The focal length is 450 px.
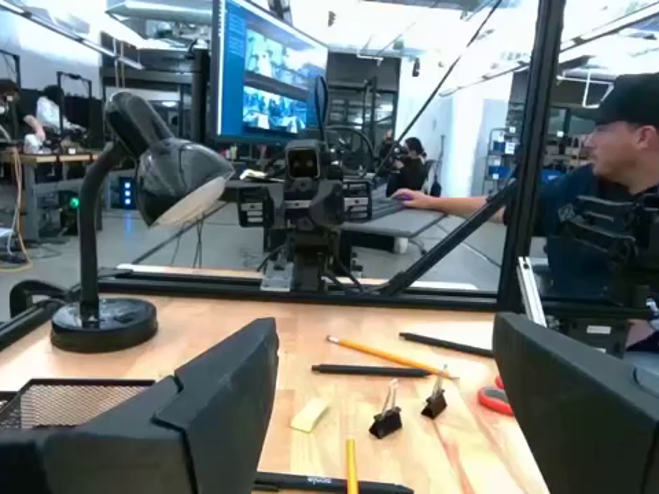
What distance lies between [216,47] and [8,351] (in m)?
1.00

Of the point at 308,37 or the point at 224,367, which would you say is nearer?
the point at 224,367

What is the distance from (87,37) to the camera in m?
4.88

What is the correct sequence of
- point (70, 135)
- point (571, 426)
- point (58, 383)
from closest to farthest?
1. point (571, 426)
2. point (58, 383)
3. point (70, 135)

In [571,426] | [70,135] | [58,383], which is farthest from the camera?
[70,135]

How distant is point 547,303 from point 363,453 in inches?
22.21

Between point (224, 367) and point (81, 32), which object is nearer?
point (224, 367)

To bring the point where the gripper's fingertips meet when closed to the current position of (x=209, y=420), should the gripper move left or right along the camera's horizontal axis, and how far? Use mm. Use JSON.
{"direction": "left", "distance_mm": 31}

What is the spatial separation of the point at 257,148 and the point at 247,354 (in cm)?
146.0

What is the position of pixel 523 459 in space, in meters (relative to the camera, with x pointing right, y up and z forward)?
(0.178, -0.194, 0.396)

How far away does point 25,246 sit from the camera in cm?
402.7

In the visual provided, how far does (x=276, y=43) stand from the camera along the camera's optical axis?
1478 millimetres

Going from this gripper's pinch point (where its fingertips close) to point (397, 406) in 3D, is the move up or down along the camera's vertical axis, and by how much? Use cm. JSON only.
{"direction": "down", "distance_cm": 13.8}

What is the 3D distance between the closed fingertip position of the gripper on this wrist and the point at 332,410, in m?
0.38

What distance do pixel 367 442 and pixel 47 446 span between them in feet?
1.35

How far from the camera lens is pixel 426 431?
1.409 ft

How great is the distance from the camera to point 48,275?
3357 millimetres

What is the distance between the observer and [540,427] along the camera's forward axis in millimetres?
84

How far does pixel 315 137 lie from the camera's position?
0.68m

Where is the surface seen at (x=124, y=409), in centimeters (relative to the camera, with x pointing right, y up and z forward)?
(-2.9, -2.3, 6.4)

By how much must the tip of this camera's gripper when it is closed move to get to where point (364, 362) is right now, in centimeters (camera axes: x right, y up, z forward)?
(3.2, -12.9, 45.9)

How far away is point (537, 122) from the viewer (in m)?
0.72

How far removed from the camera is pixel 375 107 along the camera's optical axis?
4920mm

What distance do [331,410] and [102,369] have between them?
0.27 metres

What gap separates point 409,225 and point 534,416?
1215 millimetres

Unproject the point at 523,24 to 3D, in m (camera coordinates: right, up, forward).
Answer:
(2.093, 2.403, 4.712)

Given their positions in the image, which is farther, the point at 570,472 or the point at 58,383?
the point at 58,383
